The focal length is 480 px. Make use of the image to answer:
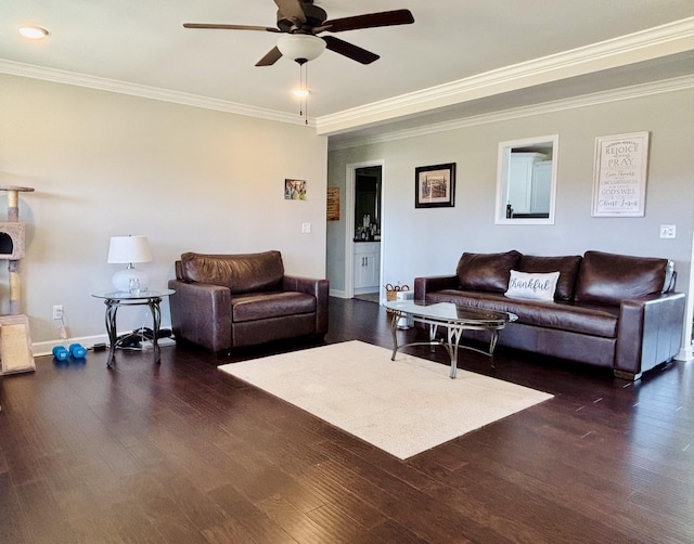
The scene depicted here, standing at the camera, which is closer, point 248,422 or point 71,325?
point 248,422

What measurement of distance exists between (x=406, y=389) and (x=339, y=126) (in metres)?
3.49

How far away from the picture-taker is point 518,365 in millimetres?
3939

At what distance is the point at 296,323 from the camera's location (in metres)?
4.53

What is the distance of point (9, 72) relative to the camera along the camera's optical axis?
12.8 feet

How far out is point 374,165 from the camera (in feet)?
23.0

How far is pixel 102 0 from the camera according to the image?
2764 millimetres

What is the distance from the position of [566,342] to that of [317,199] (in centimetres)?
338

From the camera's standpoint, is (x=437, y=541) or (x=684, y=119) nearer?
(x=437, y=541)

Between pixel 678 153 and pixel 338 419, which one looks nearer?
pixel 338 419

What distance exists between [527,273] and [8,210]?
15.1 ft

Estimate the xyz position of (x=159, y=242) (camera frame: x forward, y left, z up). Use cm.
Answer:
(478, 187, 30)

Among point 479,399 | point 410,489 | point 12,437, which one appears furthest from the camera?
point 479,399

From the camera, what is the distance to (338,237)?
25.1 feet

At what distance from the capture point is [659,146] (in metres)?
4.27

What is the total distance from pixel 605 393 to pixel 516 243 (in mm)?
2358

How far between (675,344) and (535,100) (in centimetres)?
260

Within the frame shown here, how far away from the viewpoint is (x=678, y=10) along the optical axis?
9.40 ft

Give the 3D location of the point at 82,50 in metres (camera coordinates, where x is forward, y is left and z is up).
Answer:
(3.60, 1.99, 1.67)

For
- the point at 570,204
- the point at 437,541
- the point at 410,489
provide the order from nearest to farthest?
the point at 437,541 < the point at 410,489 < the point at 570,204

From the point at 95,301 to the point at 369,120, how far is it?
333 centimetres

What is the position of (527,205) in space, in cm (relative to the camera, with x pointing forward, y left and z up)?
(688, -260, 96)

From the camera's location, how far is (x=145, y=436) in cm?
253
